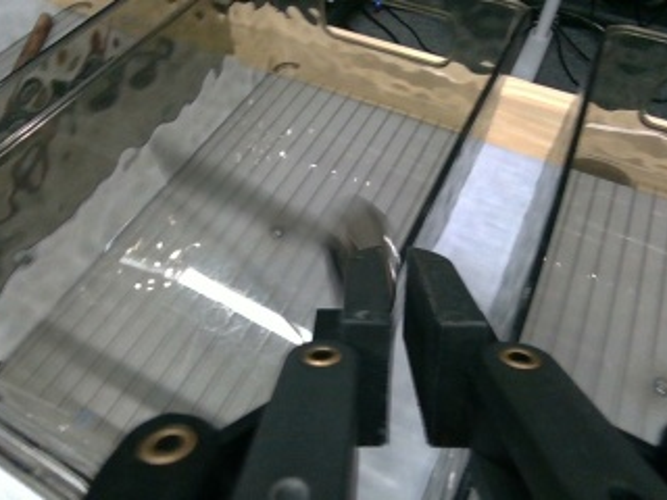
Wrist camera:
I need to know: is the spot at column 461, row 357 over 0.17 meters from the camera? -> no
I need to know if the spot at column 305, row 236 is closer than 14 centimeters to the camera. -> no
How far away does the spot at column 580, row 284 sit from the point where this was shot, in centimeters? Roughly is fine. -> 21 centimeters
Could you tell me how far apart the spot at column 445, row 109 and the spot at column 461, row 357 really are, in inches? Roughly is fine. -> 9 inches
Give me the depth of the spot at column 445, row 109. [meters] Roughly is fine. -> 0.27 meters
